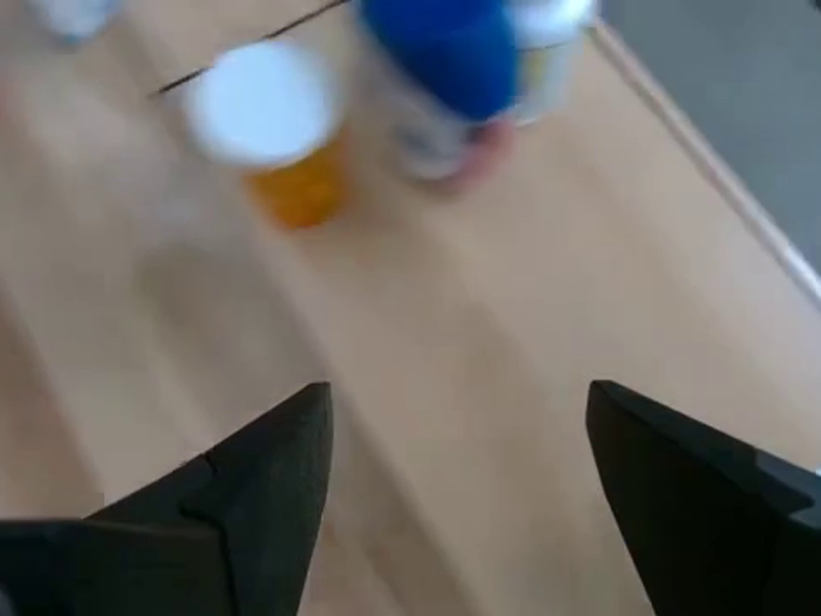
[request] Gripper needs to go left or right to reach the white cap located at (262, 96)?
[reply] Left.
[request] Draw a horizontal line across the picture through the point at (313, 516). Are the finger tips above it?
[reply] Yes.
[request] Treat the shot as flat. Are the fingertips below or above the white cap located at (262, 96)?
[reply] Below.
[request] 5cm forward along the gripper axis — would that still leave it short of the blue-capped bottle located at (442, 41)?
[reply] Yes.
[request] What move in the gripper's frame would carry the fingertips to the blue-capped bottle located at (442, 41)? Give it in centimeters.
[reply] Left by 0.3cm, up by 7.2cm and forward by 8.8cm.
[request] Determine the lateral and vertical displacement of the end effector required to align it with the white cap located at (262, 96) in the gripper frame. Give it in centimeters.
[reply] Left by 6.1cm and up by 5.7cm.
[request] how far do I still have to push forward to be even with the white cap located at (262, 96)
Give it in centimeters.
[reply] 9.7cm.
